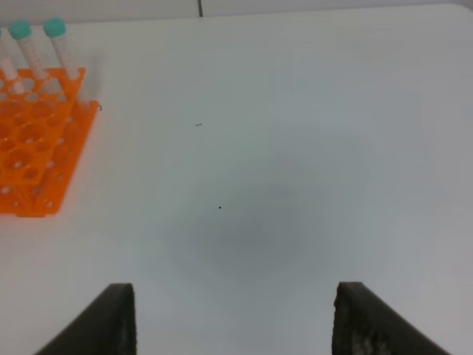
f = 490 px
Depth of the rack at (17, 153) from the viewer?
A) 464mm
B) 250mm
A)
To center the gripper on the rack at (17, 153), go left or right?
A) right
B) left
B)
